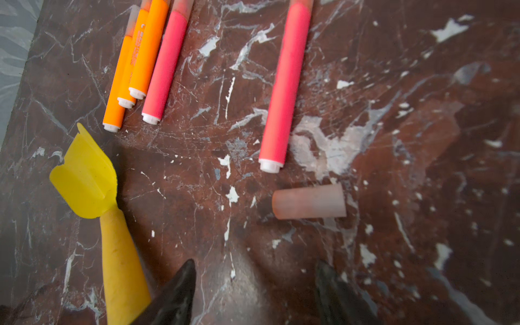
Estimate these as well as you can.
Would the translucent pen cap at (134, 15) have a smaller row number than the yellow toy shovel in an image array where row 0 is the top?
yes
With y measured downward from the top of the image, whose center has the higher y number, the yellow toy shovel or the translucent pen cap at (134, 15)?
the yellow toy shovel
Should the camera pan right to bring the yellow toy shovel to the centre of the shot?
no
